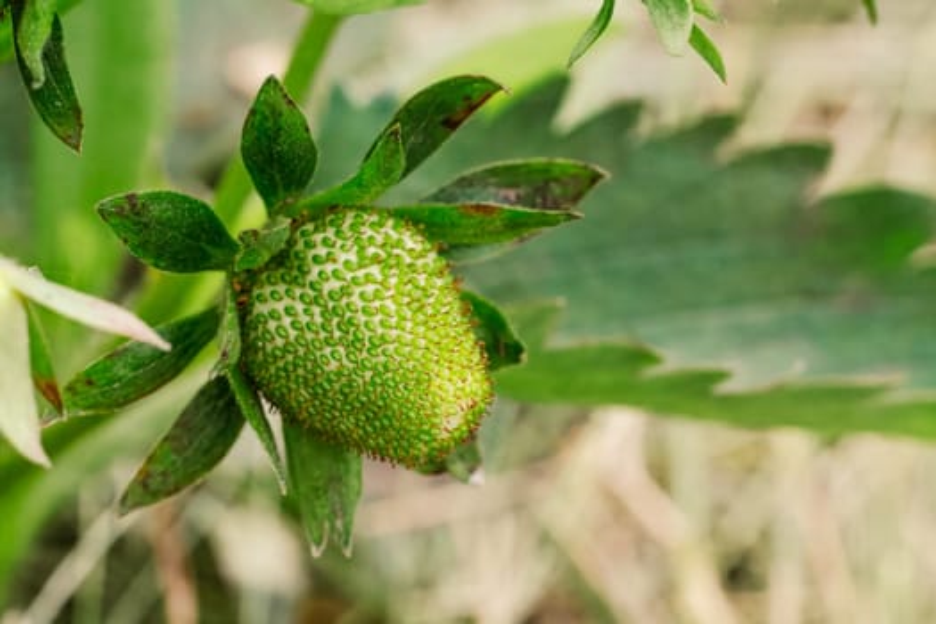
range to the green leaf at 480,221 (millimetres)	191
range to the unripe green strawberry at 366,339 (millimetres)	184
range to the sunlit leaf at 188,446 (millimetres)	189
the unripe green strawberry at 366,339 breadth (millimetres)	17
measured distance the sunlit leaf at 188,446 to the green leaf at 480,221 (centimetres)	3
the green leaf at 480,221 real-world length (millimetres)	15
